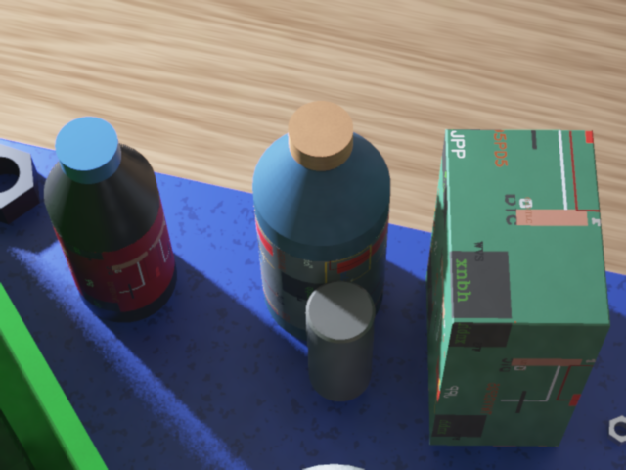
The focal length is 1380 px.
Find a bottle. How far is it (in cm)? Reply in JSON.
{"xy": [110, 222], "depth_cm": 68.2}
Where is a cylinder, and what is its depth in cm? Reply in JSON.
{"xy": [339, 340], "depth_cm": 67.9}
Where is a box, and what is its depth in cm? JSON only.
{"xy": [514, 286], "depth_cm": 60.7}
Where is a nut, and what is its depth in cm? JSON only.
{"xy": [611, 432], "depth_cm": 73.4}
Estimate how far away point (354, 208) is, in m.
0.658
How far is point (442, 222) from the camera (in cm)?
65.9
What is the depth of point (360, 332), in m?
0.681
